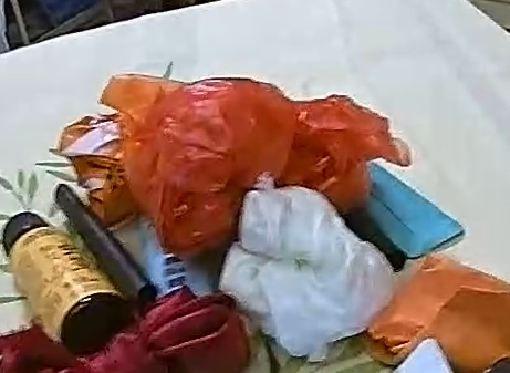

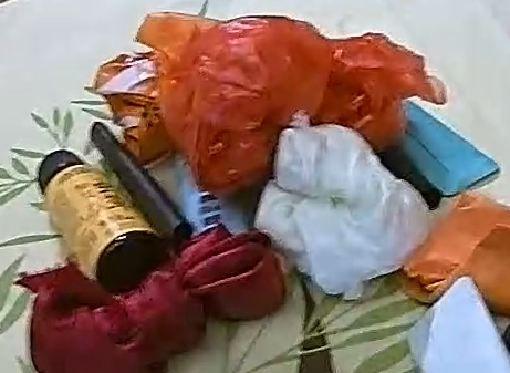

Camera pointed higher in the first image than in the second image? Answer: Yes.
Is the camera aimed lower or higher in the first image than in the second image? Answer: Higher.
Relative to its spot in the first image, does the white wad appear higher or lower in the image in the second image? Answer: Higher.
